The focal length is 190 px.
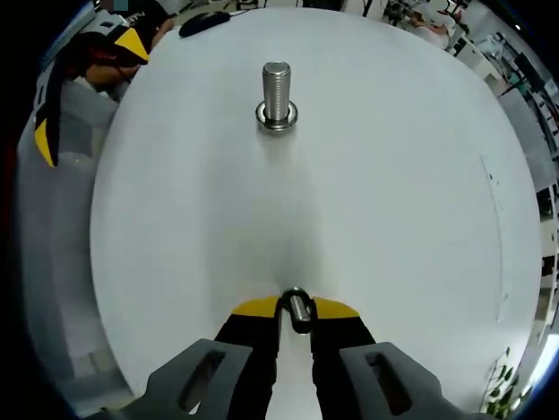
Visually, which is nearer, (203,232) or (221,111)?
(203,232)

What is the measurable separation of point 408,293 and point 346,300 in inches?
2.48

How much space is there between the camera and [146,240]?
0.142 metres

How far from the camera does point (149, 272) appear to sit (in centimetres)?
13.5

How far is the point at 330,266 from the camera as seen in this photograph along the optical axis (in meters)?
0.137

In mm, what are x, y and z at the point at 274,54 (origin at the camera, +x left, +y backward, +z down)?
(9, -194, -210)

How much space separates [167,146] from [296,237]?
15.3 cm

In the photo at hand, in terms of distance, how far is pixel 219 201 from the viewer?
14.9cm

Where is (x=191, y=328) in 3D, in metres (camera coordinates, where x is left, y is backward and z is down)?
(0.076, -0.125, 0.098)

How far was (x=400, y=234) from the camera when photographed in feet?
0.466

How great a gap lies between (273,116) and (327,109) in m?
0.066

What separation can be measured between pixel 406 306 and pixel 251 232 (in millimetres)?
153

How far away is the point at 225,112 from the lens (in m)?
0.169

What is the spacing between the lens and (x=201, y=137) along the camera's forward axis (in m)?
0.163

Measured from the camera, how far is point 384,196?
149 mm

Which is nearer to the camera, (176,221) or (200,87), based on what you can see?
(176,221)

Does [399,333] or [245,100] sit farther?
[245,100]
